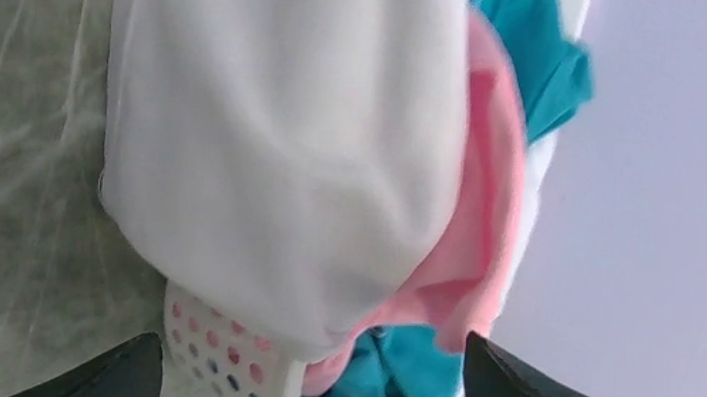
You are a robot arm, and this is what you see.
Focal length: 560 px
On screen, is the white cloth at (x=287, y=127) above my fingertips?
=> yes
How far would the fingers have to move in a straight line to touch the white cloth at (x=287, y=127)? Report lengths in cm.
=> 5.8
